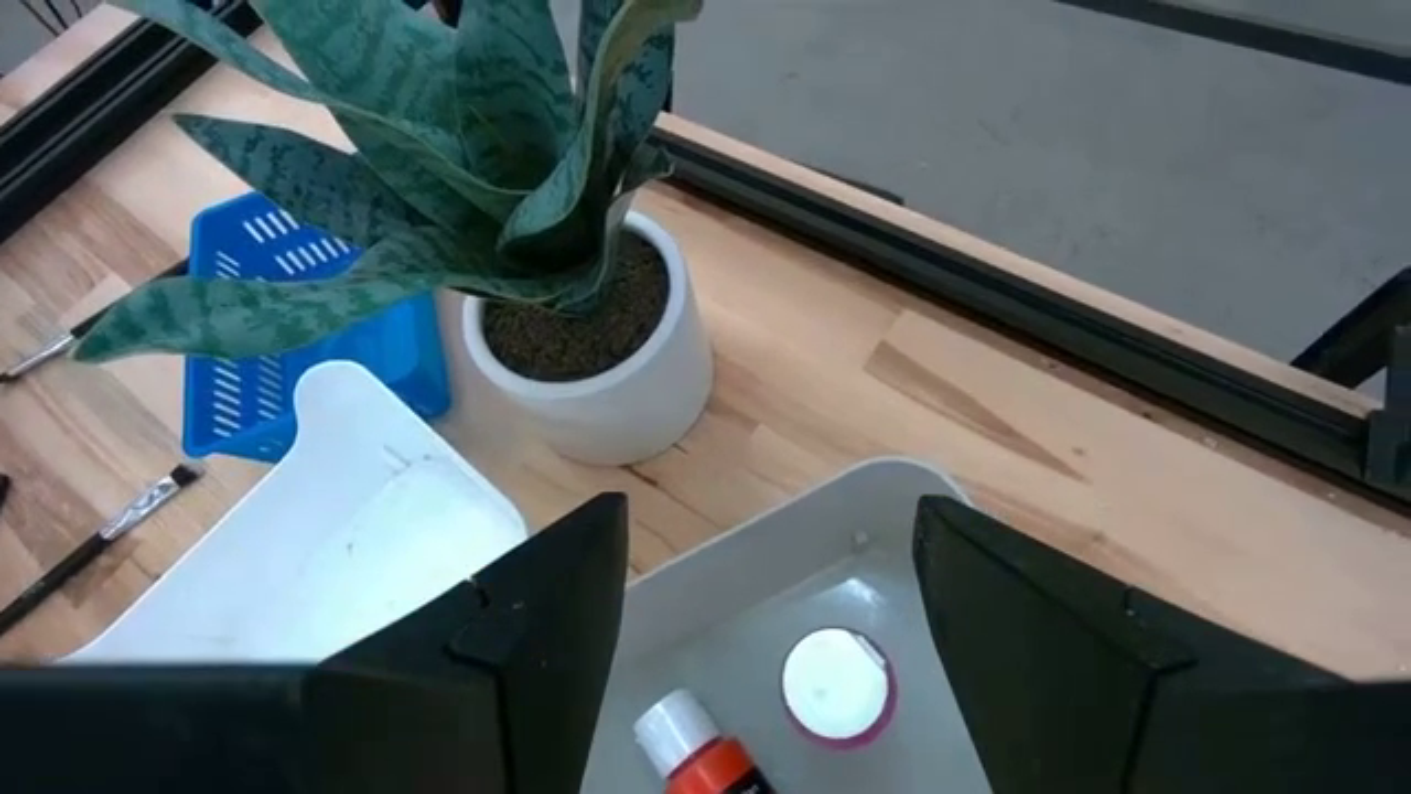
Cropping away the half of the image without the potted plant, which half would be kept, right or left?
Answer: left
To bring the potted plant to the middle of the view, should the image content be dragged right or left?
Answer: right
